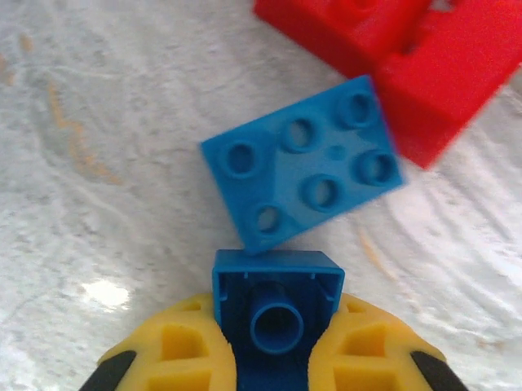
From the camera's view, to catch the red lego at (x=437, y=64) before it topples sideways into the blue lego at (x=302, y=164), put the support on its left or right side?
left

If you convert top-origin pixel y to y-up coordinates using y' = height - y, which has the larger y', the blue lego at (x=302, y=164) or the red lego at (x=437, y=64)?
the red lego

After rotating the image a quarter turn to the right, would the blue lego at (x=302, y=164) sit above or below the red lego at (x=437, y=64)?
above

